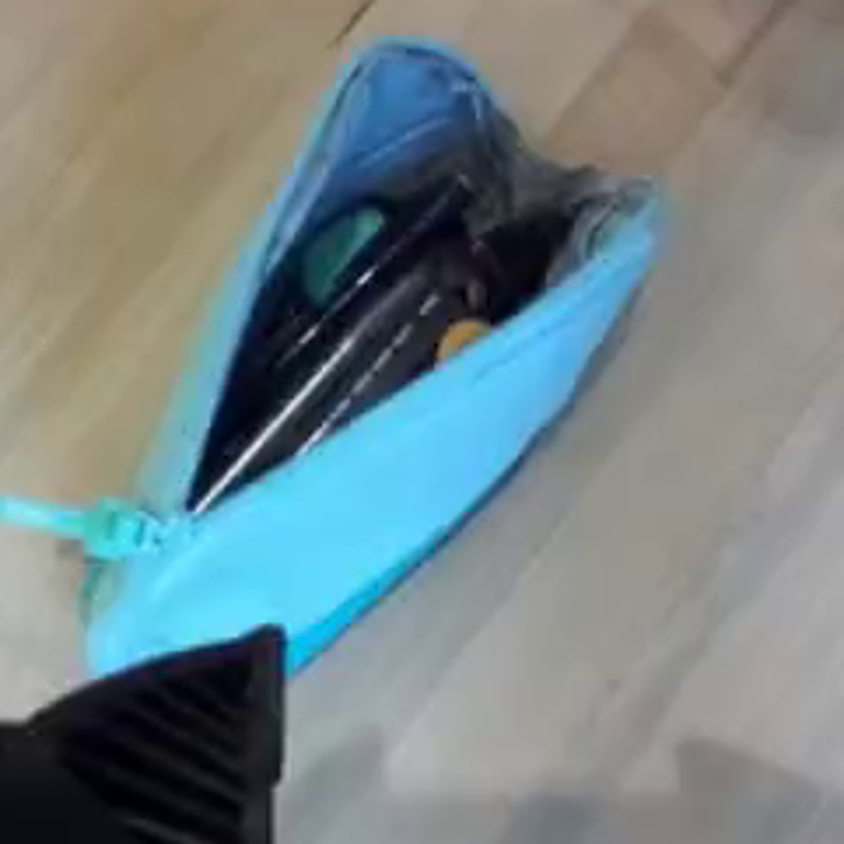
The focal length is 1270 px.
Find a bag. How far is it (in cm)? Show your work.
Position in the image: (274, 541)
Opposite edges: (217, 302), (475, 507)
Span in the image = √((475 − 217)² + (507 − 302)²) = 330 px
True span ≈ 10.9 cm
Distance from the camera = focal length × true span ÷ span in the image = 1270 × 10.9 ÷ 330 = 41.9 cm
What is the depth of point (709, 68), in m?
0.480
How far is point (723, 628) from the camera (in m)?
0.435
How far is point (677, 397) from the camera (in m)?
0.454
